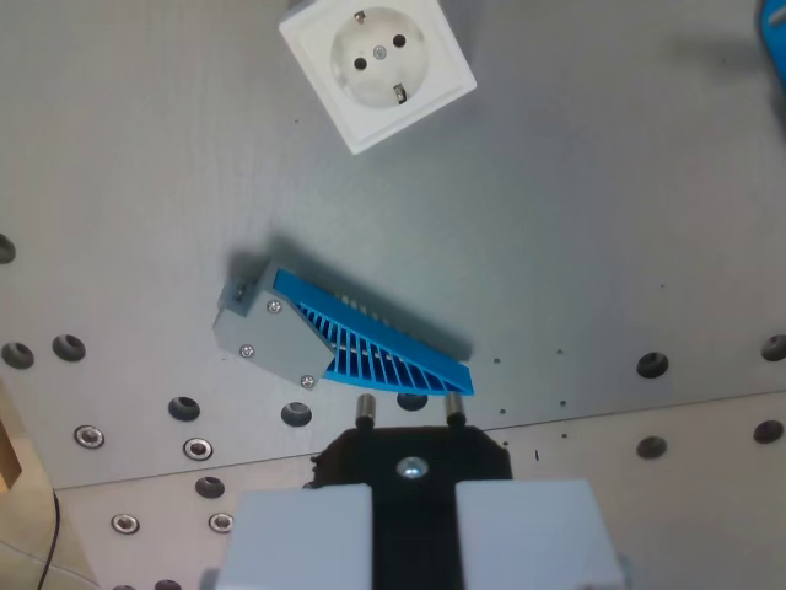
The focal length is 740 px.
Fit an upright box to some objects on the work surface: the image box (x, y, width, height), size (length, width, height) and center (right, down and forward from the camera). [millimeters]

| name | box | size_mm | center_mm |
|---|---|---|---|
| blue plastic part | [274, 269, 200, 127] | [122, 33, 34] | [-14, 28, 406] |

